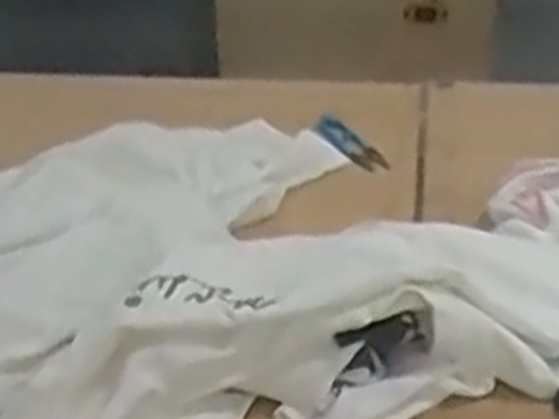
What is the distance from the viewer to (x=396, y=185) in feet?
3.42

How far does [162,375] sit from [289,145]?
42.8 centimetres

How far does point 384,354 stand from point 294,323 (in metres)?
0.08

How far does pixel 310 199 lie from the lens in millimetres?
1014

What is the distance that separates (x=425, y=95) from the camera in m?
1.22

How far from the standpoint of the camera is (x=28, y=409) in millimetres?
707

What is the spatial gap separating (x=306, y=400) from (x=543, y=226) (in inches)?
9.78

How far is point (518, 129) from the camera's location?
114.6 cm

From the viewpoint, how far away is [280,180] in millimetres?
1038

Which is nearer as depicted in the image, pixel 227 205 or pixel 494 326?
pixel 494 326

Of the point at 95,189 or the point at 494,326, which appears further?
the point at 95,189

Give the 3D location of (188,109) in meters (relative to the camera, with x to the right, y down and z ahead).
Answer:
(-0.097, -0.106, 1.233)

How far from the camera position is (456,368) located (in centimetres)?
75.4

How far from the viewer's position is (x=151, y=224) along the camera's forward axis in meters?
0.90

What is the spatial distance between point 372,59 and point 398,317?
1449mm

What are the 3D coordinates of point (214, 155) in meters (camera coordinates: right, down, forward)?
(-0.058, -0.049, 1.048)

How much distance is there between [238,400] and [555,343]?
0.22 meters

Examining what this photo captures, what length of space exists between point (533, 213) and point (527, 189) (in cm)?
3.6

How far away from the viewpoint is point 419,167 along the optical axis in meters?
1.07

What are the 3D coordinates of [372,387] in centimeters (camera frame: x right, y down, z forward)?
(6.2, 11.9, 74.9)

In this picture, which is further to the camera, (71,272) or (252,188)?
(252,188)
